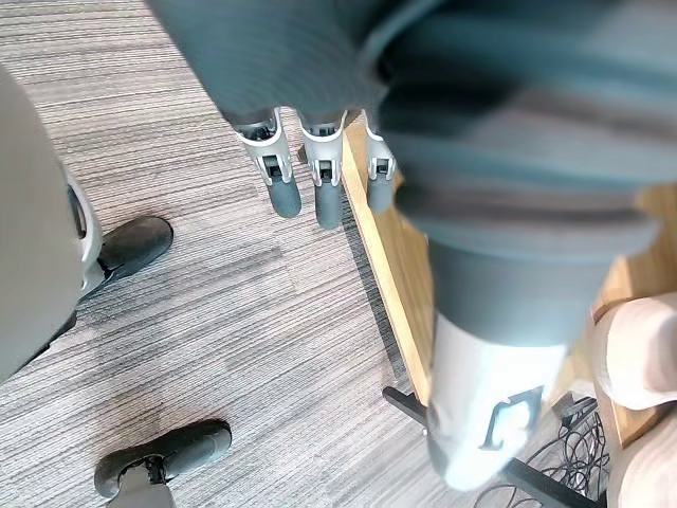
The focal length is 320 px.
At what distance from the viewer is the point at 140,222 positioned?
1.593 feet

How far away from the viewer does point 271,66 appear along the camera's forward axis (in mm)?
67

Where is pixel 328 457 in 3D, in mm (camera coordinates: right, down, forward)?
(-41, 387, 640)

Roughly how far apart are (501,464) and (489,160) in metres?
0.069

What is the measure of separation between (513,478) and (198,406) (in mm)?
482

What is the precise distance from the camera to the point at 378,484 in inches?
27.15

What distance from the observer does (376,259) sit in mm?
580

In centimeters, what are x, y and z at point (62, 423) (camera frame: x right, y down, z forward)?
(-41.2, 23.3, 46.1)

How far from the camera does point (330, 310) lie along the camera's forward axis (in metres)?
0.644

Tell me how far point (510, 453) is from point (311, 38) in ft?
0.310

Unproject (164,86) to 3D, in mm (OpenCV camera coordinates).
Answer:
(-296, -282, 518)

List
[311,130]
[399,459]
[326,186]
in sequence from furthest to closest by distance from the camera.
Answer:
[399,459] → [326,186] → [311,130]

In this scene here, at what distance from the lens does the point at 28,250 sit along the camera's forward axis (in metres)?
0.136

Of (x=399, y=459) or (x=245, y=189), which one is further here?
(x=399, y=459)

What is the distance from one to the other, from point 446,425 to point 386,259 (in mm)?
513

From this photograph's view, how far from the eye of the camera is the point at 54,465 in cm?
45.5

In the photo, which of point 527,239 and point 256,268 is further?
point 256,268

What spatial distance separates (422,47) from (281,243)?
0.569 m

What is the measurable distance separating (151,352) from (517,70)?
597 millimetres

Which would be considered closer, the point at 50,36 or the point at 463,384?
the point at 463,384

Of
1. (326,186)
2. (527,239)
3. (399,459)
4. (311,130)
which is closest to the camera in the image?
(527,239)

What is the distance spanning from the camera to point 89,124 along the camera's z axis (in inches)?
18.69

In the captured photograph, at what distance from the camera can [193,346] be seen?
0.536 m
